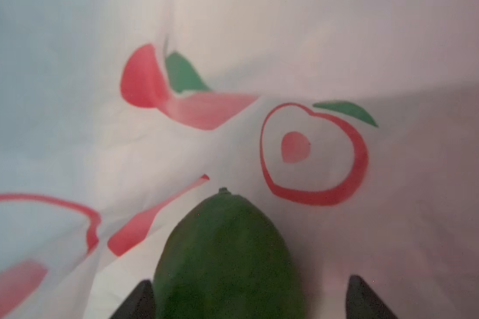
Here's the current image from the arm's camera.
Give the horizontal offset in the image from the fingertips to the green leaf at (341, 106).
Answer: 4.2cm right
Would moving the gripper 12cm in its pointing direction leave it still before the green leaf at (341, 106)? Yes or no?
Answer: no
Tell me whether the green leaf at (341, 106) is above or below the gripper axis in the wrist view, and how far.
Answer: 3.6cm up
